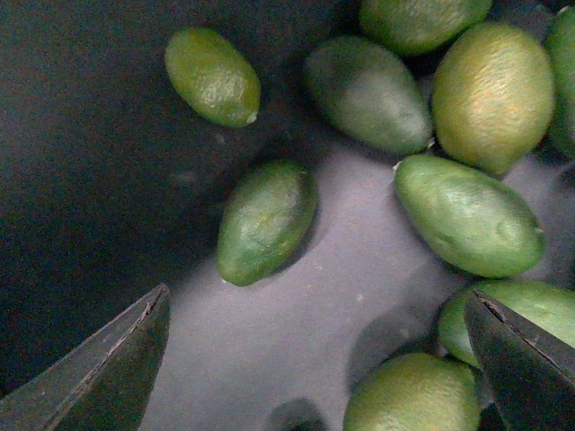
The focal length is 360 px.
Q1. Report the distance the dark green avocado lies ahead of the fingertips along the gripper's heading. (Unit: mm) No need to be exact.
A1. about 119 mm

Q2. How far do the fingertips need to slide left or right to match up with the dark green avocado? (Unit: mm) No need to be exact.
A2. 22 mm left

